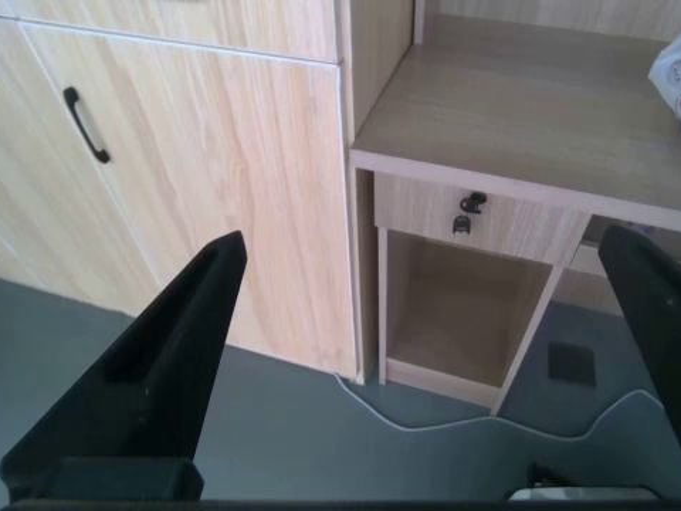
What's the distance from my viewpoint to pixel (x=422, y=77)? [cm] 66.4 cm
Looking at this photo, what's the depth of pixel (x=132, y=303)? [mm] 1081 mm
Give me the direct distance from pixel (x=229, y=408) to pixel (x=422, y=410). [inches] 16.3 in
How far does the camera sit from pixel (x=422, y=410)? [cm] 97.3 cm
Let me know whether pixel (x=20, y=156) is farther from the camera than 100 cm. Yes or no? No
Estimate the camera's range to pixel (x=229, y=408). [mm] 1024 mm
